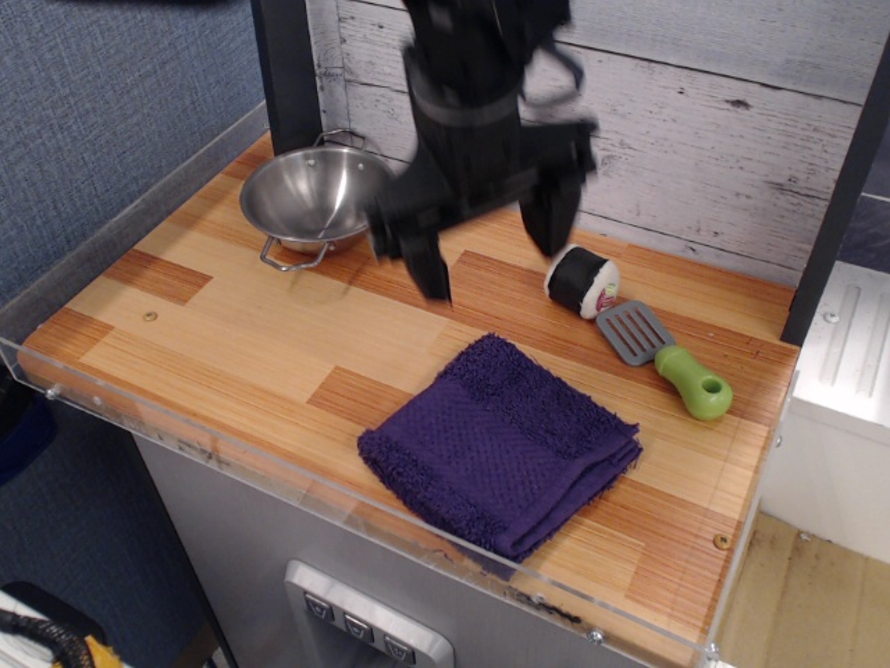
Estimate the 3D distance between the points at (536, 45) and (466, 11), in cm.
3.1
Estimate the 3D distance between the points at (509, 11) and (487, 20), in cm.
0.9
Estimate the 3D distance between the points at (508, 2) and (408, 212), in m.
0.097
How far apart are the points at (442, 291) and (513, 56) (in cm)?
12.1
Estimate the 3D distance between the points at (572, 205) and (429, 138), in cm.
6.9
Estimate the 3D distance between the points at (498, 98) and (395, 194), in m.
0.063
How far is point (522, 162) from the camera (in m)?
0.341
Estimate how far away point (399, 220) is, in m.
0.346
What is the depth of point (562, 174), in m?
0.354
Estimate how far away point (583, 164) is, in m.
0.361
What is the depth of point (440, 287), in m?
0.371
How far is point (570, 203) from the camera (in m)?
0.362
